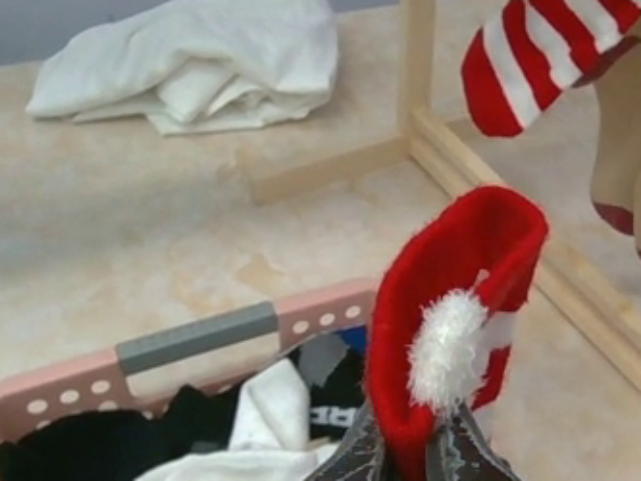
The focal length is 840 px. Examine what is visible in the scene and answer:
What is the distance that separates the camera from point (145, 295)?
1.855ft

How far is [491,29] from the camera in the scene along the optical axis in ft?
1.426

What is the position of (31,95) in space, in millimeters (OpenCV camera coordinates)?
(-237, -120, 744)

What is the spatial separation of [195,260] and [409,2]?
9.08 inches

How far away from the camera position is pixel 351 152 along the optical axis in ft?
2.103

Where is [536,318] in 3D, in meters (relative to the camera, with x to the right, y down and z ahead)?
(0.144, 0.052, 0.540)

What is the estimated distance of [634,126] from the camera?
1.497ft

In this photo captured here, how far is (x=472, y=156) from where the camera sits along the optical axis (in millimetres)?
597

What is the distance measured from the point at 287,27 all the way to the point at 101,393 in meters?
0.382

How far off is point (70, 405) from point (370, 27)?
524mm

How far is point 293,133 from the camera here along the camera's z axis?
2.285ft

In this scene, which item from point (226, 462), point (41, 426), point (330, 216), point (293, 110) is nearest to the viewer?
point (226, 462)

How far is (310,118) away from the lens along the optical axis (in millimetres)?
711

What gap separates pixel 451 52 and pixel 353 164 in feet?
0.690

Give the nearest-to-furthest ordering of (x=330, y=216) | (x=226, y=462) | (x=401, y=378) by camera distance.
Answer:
1. (x=401, y=378)
2. (x=226, y=462)
3. (x=330, y=216)

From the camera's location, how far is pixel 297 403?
16.61 inches

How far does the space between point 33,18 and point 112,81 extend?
0.186 m

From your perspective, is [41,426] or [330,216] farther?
[330,216]

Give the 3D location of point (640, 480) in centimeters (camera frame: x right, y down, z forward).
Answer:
(18.1, 13.6, 44.5)

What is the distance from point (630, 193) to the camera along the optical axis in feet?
1.547

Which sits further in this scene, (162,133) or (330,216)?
(162,133)

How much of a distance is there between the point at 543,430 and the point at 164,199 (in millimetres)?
326

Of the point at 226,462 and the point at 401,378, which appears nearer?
the point at 401,378
